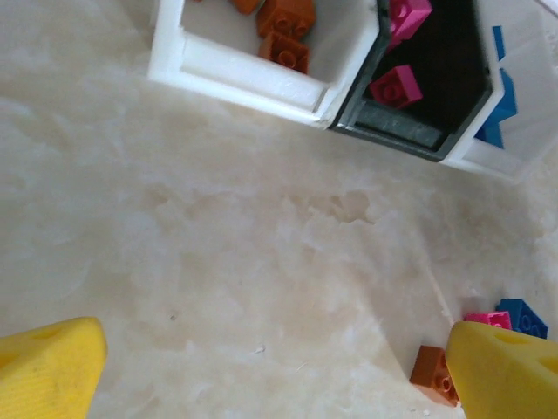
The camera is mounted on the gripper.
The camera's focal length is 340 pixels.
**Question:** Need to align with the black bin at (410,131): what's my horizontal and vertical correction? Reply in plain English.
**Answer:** The alignment correction needed for the black bin at (410,131) in the end effector's frame is 0.104 m to the right and 0.012 m up.

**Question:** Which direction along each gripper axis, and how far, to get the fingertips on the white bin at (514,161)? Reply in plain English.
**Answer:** In the end effector's frame, the offset from the fingertips to the white bin at (514,161) is 0.231 m to the right, 0.028 m down and 0.248 m forward.

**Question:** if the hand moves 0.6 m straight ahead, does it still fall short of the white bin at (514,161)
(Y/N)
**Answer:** N

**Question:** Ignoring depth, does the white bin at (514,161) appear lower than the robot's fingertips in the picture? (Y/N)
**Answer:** N.

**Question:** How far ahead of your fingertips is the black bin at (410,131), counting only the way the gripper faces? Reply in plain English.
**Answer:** To be level with the black bin at (410,131), the gripper must still advance 0.197 m.

